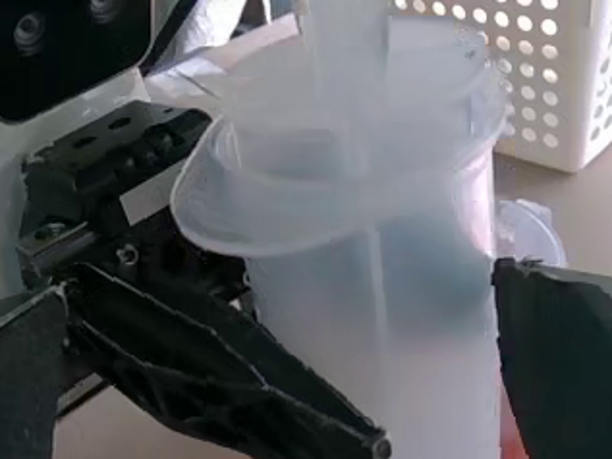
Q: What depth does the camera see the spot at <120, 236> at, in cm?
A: ~14.9 centimetres.
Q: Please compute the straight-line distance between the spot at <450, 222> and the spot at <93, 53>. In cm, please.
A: ~8.7 centimetres.
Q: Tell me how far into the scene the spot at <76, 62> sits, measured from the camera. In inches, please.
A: ~5.9 inches.
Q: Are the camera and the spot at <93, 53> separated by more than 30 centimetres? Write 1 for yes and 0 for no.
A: 0
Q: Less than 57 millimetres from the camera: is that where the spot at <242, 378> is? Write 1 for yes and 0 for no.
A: 0
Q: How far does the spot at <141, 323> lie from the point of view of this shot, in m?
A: ~0.127 metres.
